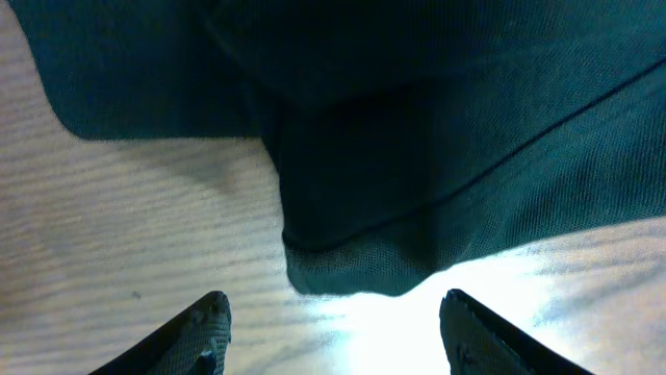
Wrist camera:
> sideways + vertical offset from gripper axis to the dark fabric located at (459, 116)
Answer in cm. Roughly is fine. Answer in a sentence.
Go 4 centimetres right and 5 centimetres up.
> Is the gripper going to be short of the dark fabric located at (459, 116) even after moving 1.6 centimetres in the direction it points? Write 1 for yes and 0 for no.
1
